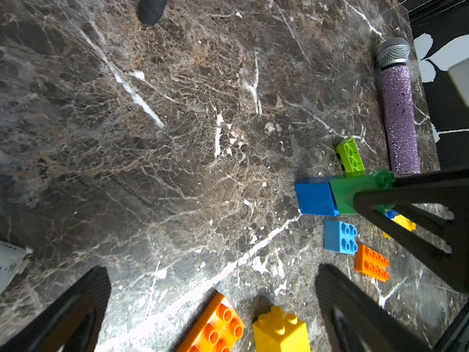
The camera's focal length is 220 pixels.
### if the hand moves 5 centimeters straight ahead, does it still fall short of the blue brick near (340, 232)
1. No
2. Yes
2

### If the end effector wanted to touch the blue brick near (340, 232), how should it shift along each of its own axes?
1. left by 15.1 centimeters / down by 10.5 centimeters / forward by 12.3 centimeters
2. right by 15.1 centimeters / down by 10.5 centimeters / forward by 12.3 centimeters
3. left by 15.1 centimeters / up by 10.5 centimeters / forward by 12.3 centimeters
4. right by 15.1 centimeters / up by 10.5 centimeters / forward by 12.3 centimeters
2

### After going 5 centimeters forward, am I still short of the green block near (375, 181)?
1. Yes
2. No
1

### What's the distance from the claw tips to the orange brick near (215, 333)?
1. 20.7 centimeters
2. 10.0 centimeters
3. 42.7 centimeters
2

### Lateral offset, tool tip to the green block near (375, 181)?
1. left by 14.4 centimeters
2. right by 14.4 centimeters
2

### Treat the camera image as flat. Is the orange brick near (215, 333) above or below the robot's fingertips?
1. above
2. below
2

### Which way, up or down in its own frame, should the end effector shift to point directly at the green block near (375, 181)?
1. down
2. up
1

